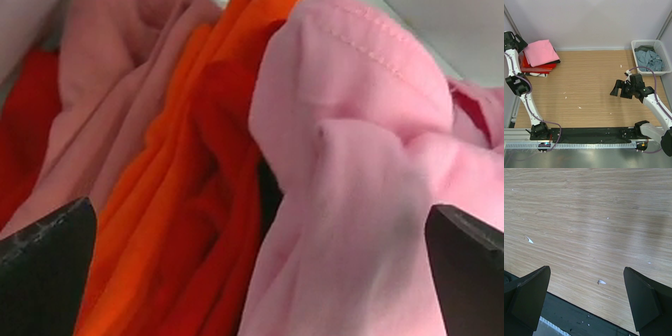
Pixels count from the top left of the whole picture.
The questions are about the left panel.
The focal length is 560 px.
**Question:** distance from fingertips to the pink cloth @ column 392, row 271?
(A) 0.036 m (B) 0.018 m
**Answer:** (A) 0.036 m

